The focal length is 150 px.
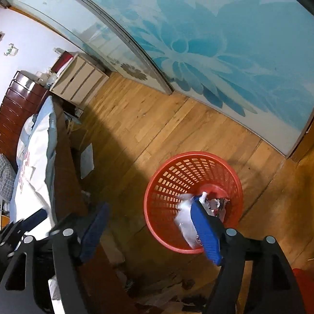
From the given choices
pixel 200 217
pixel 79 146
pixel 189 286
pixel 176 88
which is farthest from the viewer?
pixel 79 146

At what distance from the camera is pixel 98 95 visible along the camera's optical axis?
5.308 ft

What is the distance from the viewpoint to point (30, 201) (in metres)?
0.366

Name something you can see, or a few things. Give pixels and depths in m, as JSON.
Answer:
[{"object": "wooden plank floor", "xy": [149, 115], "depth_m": 0.997}]

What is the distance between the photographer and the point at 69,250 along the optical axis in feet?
0.184

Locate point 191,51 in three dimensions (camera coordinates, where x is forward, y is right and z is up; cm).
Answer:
(42.8, 12.6, 38.0)

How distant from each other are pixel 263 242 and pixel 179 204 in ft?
1.627

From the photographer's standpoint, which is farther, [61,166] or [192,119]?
[192,119]

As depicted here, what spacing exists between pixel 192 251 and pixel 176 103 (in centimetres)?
82.7

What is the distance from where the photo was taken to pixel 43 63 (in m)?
1.301

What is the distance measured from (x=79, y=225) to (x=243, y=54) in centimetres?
46.1

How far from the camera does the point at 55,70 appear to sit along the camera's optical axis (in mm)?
1354

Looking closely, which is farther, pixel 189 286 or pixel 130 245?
pixel 130 245

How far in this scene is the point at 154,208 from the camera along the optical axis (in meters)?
0.460

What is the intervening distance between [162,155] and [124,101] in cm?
71.2

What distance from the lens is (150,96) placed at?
3.519 feet

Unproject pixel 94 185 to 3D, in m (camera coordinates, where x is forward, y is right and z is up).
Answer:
(1.040, -0.469, -0.211)

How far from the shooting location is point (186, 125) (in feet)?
2.660
